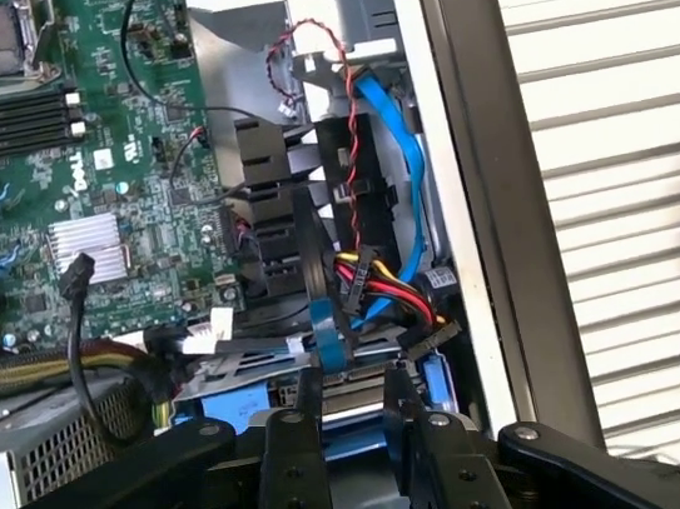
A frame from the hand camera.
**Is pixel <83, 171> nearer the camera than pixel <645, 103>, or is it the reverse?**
pixel <83, 171>

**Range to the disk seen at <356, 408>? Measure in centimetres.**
approximately 21.1 cm

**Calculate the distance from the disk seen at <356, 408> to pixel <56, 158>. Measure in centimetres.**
approximately 26.8 cm

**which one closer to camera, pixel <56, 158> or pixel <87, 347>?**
pixel <87, 347>

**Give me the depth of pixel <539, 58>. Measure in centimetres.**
approximately 39.9 cm

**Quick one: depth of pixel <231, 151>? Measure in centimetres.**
approximately 35.2 cm

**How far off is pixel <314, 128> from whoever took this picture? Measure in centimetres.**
approximately 26.6 cm

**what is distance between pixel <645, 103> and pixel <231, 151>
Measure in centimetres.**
approximately 33.8 cm

